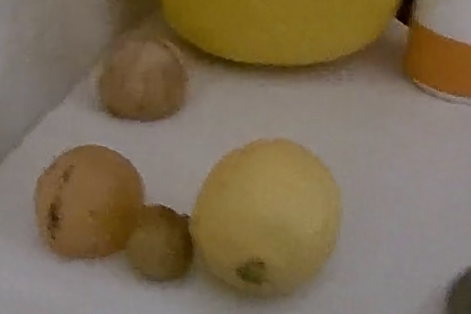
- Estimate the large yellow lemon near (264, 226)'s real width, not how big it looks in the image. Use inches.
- 2.1 inches
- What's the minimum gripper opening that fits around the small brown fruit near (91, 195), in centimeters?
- 4.3 centimeters
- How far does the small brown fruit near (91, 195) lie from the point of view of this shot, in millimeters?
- 238 millimeters
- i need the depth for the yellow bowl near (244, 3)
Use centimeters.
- 36.1 centimeters
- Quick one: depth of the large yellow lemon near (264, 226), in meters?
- 0.221 meters
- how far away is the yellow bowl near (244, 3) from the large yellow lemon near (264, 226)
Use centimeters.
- 19.2 centimeters
